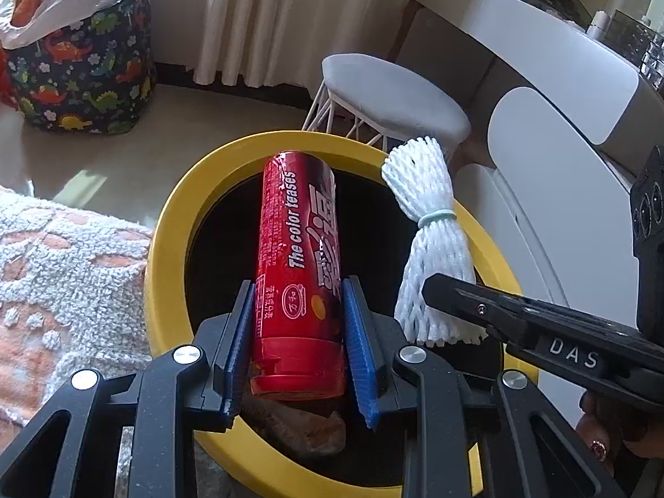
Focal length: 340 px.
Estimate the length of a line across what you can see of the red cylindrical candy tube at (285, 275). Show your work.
Physical size ~ 2.8 cm
Opposite edges: (256, 275), (339, 275)
Size in pixels = 339 - 256 = 83 px
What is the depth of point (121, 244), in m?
0.216
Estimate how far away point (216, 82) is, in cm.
122.4
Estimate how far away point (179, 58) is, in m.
1.154
